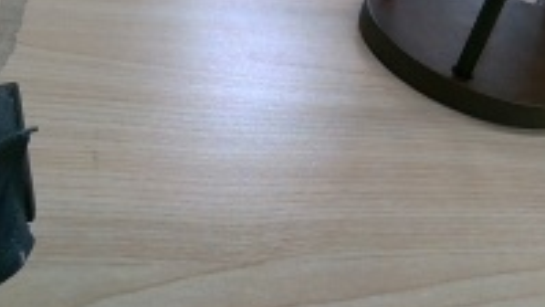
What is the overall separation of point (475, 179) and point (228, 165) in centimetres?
8.4

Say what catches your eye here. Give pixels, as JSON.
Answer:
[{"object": "holder", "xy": [488, 47]}]

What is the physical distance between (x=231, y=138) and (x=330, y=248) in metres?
0.048

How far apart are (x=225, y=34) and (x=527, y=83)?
0.121m

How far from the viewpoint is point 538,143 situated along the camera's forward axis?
0.227 metres

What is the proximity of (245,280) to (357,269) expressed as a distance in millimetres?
31

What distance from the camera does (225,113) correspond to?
0.197 meters

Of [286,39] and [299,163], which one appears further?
[286,39]

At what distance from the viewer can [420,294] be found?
0.530ft

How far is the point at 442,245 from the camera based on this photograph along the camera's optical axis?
177mm

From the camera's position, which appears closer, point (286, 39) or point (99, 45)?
point (99, 45)

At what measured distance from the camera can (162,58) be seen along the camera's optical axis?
0.211 meters

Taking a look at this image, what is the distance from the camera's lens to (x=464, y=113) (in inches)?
9.03

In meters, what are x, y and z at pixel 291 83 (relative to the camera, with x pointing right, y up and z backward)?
(0.007, 0.026, -0.219)

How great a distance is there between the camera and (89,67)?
19.9 cm

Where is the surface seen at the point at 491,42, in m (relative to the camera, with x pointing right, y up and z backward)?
(0.094, 0.048, -0.252)

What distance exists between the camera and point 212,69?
0.213 meters

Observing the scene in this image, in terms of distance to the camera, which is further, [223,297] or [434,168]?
[434,168]
